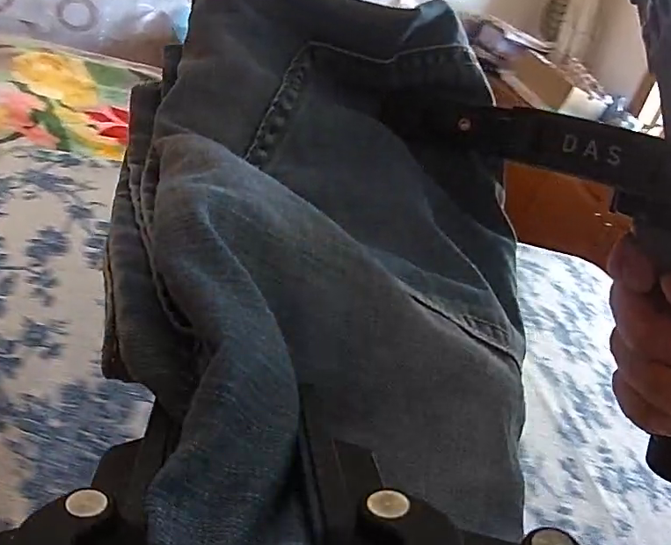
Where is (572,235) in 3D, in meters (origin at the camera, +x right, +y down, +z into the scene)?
(0.825, -0.125, 1.745)

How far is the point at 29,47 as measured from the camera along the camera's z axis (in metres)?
1.054

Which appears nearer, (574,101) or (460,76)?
(460,76)

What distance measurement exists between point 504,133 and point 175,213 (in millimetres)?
124

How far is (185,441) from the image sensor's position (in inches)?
3.33

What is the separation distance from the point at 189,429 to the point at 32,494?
13.7 centimetres

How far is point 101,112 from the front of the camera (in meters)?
1.019

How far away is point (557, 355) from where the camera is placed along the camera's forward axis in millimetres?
426

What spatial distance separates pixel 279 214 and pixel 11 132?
33.89 inches

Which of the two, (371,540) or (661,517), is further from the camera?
(661,517)

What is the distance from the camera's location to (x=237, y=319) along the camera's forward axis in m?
0.102

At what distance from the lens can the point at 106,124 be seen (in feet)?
3.245

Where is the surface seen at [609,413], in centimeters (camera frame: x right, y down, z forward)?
(22.8, 11.2, 39.5)

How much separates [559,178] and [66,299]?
1.855 metres

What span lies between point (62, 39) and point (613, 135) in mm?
2098

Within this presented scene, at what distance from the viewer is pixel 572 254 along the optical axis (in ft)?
5.714

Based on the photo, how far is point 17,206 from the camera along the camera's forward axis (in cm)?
29.1

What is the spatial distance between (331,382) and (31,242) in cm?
23.0

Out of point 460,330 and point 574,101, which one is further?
point 574,101

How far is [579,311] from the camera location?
20.42 inches

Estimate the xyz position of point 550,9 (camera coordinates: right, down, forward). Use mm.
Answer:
(1088, -1238, 2254)

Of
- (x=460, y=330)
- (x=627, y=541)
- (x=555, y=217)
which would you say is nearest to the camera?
(x=460, y=330)

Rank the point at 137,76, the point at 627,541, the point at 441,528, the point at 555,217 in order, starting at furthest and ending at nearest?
the point at 555,217 → the point at 137,76 → the point at 627,541 → the point at 441,528
